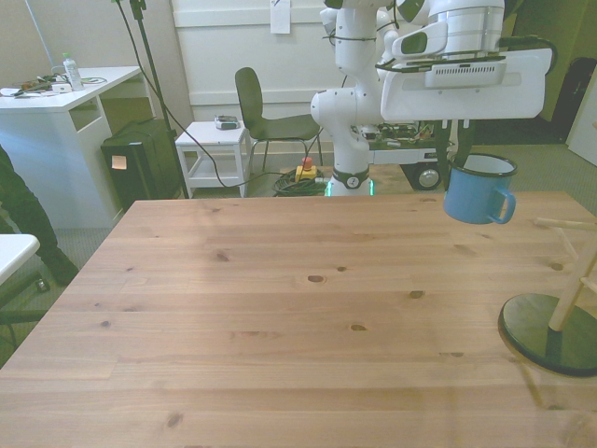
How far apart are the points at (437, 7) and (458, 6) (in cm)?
2.9
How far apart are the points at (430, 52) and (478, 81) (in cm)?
7.3
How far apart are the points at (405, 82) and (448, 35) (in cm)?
7.4
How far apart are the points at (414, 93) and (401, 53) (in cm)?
5.4
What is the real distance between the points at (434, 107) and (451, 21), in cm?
10.1
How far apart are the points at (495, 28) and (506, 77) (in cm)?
6.0
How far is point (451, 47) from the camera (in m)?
0.436
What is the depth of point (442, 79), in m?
0.473
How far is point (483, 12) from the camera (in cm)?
41.5
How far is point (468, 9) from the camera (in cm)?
43.2
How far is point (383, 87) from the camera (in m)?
0.492
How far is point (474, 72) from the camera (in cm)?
45.8
